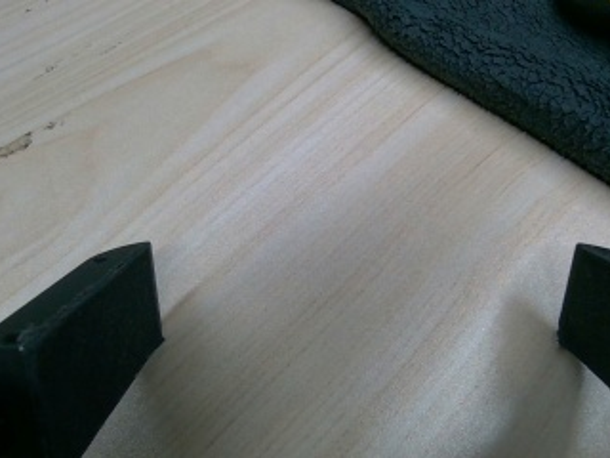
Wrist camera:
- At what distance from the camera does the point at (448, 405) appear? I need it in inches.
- Roughly 3.5 inches
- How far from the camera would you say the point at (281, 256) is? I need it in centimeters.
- Roughly 10.6 centimeters
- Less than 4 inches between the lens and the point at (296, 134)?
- No
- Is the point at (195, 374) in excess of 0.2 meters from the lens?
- No
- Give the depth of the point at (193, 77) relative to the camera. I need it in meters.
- Roughly 0.135 meters
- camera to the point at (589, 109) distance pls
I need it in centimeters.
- Roughly 11.1 centimeters
